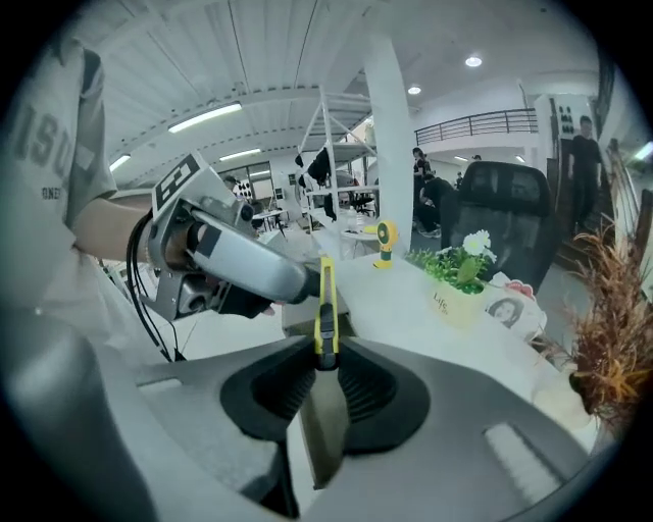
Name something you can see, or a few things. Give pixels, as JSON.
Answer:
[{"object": "yellow utility knife", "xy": [324, 303]}]

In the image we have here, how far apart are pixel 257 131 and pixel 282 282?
4697 mm

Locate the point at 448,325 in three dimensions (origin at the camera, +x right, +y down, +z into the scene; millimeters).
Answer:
(247, 130, 251)

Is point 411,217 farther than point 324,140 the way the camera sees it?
No

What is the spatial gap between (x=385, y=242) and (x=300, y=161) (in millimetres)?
2965

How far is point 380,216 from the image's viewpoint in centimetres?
146.9

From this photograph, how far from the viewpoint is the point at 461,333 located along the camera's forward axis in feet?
0.74

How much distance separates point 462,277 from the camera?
234 mm

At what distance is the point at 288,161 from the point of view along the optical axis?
15.450 ft

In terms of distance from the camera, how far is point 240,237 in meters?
0.09

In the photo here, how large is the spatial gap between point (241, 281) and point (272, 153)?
6.05 m

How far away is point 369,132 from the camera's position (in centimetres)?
127.7

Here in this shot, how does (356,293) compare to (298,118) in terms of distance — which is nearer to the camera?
(356,293)

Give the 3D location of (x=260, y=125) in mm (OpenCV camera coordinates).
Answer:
(-1544, -3203, 2774)

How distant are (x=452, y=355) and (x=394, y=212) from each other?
1.36 m

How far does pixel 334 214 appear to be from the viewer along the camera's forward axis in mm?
1431

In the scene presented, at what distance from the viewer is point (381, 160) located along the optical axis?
1.21 meters

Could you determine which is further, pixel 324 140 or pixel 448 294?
pixel 324 140
